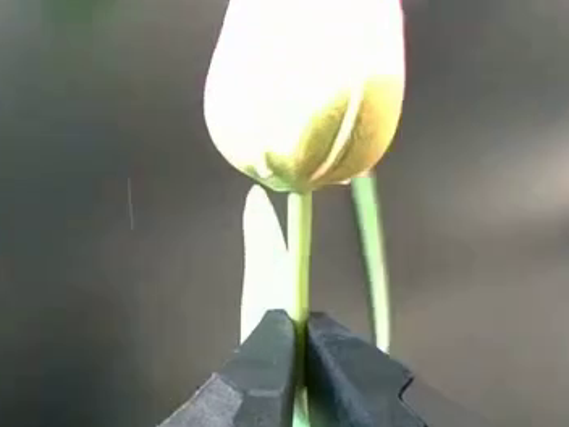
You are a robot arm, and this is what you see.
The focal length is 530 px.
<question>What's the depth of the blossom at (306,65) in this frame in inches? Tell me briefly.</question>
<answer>Somewhere near 3.4 inches.</answer>
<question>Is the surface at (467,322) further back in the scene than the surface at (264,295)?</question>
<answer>yes</answer>
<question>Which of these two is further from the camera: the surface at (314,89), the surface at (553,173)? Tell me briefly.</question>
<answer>I think the surface at (553,173).</answer>
